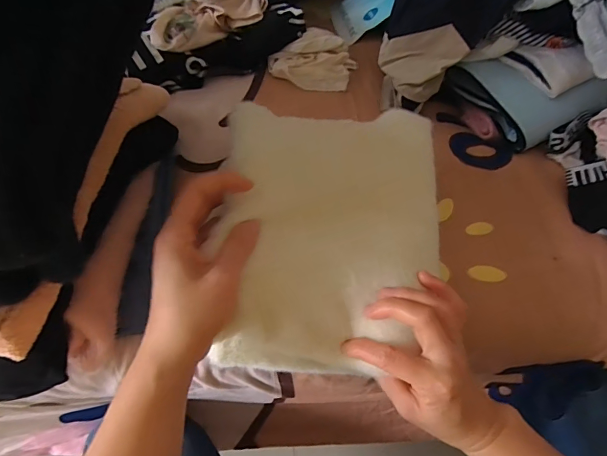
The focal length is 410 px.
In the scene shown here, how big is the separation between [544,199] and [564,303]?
0.130m

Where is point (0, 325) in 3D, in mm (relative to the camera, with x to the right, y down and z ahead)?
(-207, 67, 278)

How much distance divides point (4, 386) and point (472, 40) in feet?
1.989

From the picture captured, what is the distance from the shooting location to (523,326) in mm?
440

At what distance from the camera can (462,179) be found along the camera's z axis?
496mm

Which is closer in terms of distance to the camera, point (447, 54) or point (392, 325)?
point (392, 325)

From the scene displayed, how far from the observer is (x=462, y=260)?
1.497 ft

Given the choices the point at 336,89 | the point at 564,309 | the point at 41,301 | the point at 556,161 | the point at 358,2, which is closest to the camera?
the point at 41,301

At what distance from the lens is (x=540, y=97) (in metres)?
0.518

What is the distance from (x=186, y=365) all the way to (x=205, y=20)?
490 millimetres

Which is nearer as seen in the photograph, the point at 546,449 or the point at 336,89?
the point at 546,449

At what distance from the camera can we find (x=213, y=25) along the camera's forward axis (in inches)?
23.10

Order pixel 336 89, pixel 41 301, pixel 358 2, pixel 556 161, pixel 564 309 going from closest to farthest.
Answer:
pixel 41 301
pixel 564 309
pixel 556 161
pixel 336 89
pixel 358 2

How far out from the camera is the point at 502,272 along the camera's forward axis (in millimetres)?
431

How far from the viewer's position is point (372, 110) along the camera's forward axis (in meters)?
0.573

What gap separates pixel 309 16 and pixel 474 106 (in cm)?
38.8

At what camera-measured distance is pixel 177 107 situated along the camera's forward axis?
549 millimetres

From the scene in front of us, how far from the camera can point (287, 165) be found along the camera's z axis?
36.6 centimetres

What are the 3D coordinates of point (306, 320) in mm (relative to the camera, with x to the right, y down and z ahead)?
(2, 77, 339)

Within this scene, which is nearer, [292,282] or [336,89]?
[292,282]

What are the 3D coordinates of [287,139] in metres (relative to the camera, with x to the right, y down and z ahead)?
(-0.015, -0.083, 0.385)

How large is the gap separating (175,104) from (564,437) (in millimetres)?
612

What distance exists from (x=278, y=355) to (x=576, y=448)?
0.336 meters
